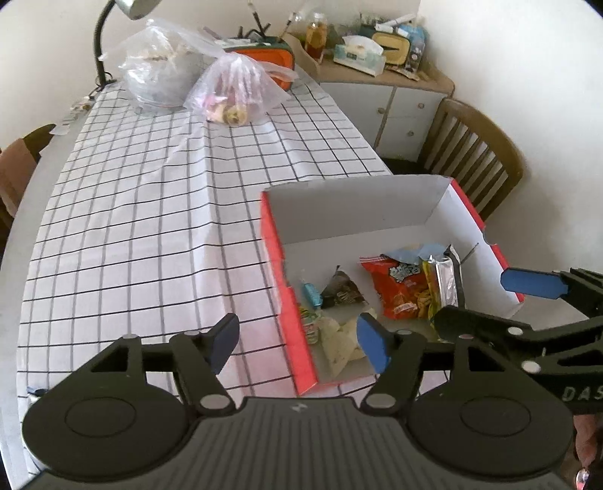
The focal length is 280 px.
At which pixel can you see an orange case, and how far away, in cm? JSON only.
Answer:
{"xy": [270, 57], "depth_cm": 51.8}

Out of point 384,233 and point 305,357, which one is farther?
point 384,233

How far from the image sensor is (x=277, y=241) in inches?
10.27

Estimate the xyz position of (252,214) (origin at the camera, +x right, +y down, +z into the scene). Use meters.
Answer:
(-0.069, -0.055, 0.415)

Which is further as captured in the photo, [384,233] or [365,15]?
[365,15]

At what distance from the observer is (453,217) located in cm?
36.8

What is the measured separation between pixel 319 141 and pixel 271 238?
0.343m

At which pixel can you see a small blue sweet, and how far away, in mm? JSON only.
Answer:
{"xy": [312, 294], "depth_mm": 335}

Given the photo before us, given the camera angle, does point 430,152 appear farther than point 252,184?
Yes

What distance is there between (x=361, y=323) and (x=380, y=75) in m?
0.956

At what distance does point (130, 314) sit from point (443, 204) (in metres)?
0.465

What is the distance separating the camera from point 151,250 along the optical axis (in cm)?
35.8

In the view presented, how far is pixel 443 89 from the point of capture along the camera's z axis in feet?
2.773

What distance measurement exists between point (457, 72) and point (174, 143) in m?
1.037

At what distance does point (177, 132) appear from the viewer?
52.0 cm

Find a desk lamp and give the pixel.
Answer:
[100,45]

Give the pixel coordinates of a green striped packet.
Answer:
[309, 320]

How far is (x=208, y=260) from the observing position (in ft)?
1.164

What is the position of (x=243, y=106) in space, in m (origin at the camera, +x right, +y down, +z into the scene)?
(-0.113, -0.294, 0.512)

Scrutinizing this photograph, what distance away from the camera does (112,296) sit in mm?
312

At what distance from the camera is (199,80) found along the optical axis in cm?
49.1

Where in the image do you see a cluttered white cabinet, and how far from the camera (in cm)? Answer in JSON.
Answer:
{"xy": [400, 106], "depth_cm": 86.1}

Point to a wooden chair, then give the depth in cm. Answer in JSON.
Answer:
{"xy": [475, 151], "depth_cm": 83.7}
